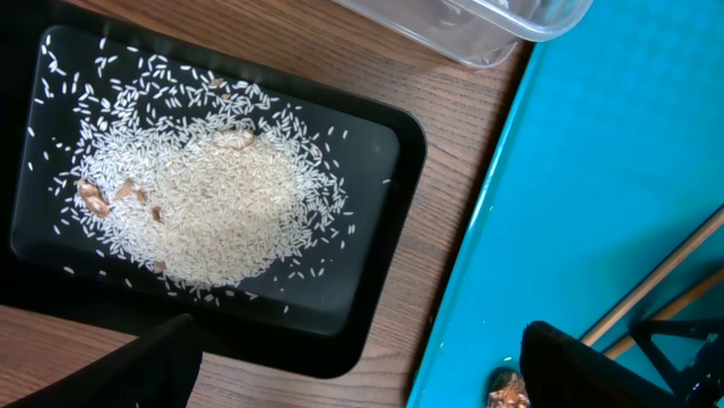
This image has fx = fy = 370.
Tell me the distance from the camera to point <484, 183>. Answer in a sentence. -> The camera sees point <484, 183> at a depth of 26 centimetres.
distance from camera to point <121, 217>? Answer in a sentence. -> In camera coordinates, point <121, 217> has a depth of 26 centimetres.
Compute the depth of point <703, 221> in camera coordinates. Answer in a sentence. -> The picture puts point <703, 221> at a depth of 29 centimetres.
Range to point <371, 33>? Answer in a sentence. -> The estimated depth of point <371, 33> from the camera is 25 centimetres.
